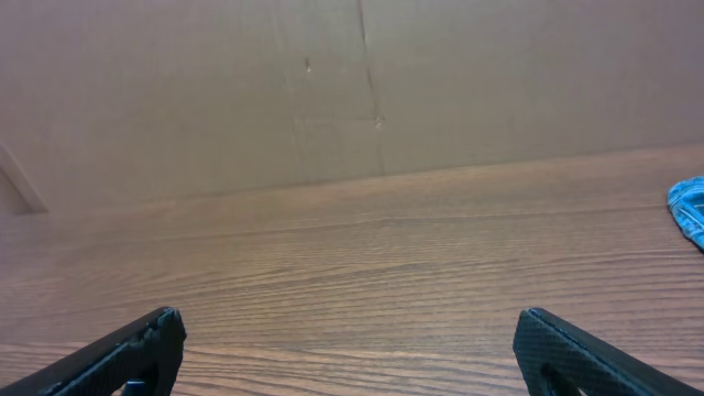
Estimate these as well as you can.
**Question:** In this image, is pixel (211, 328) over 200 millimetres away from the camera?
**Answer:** yep

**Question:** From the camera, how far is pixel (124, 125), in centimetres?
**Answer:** Close to 69.9 centimetres.

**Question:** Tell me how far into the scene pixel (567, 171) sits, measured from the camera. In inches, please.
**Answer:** Its depth is about 20.9 inches.

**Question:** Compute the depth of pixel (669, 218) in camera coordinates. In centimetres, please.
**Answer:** Estimated at 38.8 centimetres.

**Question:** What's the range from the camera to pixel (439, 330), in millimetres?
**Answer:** About 315 millimetres from the camera.

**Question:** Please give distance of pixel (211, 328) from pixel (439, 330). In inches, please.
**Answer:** The distance is about 9.3 inches.

